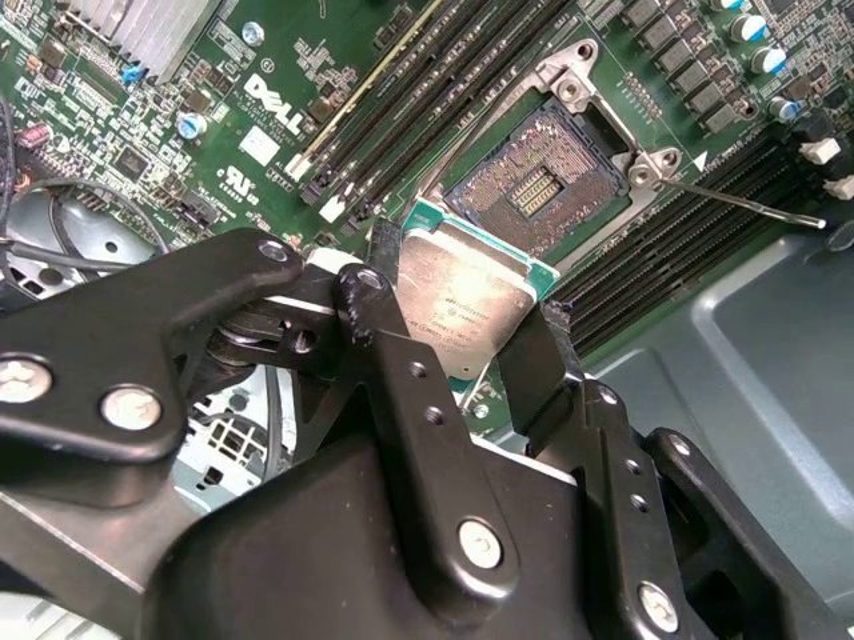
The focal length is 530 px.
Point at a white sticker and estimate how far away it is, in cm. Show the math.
Position in the image: (259, 146)
Edges: (247, 136), (273, 156)
Apparent size = √((273 − 247)² + (156 − 136)²) = 33 px
Physical size ≈ 1.3 cm
Depth = focal length × physical size / apparent size = 530 × 1.3 / 33 = 20.9 cm
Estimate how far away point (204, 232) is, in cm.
24.1
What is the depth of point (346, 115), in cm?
20.8
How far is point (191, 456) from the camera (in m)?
0.20
